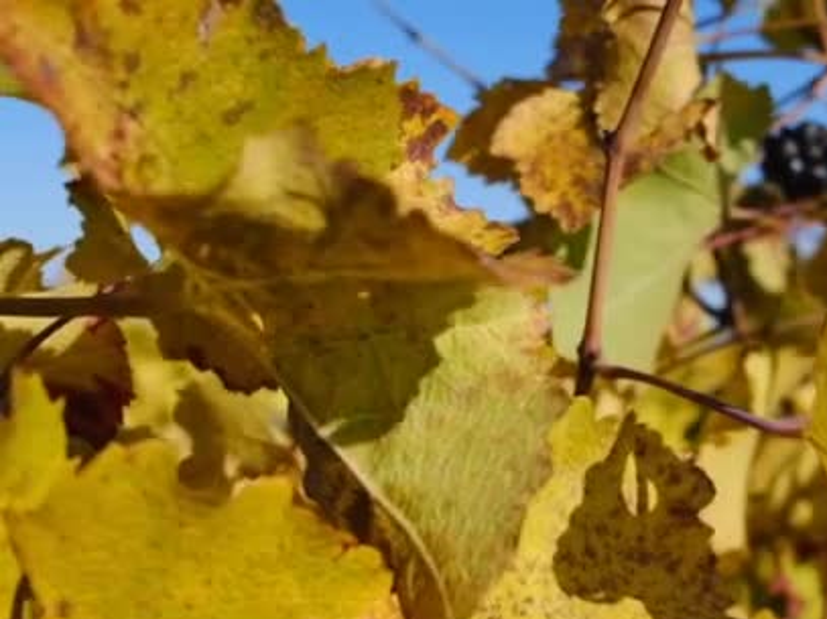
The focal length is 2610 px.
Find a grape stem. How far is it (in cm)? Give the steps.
Location: (706, 402)
Edge pixels: (596, 366), (801, 435)
Span in the image = sqrt((801 - 596)^2 + (435 - 366)^2) = 216 px
Real span ≈ 7.1 cm
Distance = focal length * real span / span in the image = 2610 * 7.1 / 216 = 85.8 cm
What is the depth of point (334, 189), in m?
0.66
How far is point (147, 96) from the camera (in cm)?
70.8
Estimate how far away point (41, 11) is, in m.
0.69
